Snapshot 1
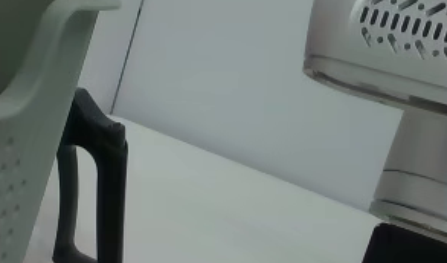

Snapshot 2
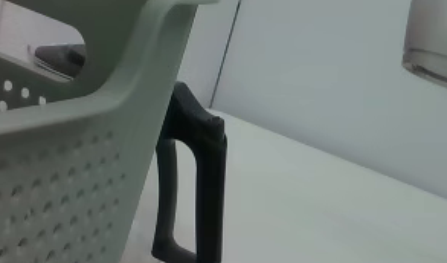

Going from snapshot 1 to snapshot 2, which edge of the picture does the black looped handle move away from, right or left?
Left.

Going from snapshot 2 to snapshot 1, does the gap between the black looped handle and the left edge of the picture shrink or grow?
Shrink.

